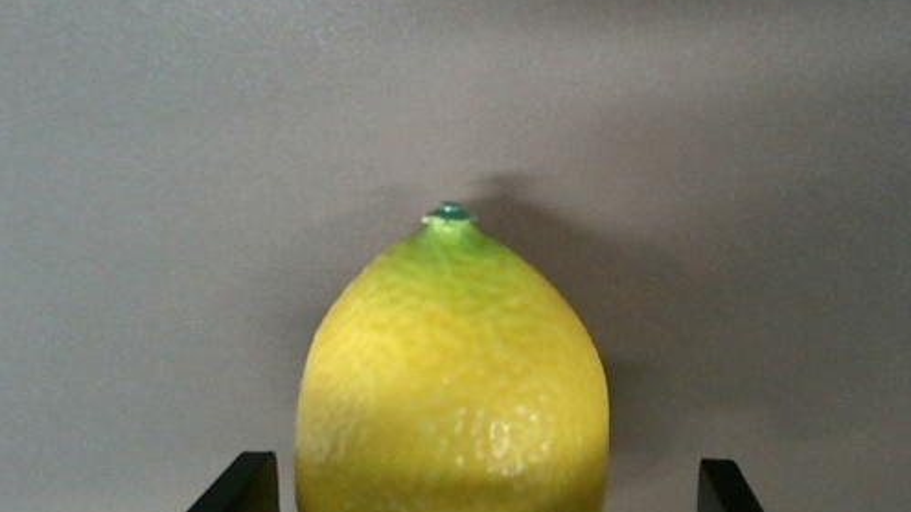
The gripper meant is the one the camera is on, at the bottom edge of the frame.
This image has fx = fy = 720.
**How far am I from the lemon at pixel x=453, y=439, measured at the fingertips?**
5.8 cm

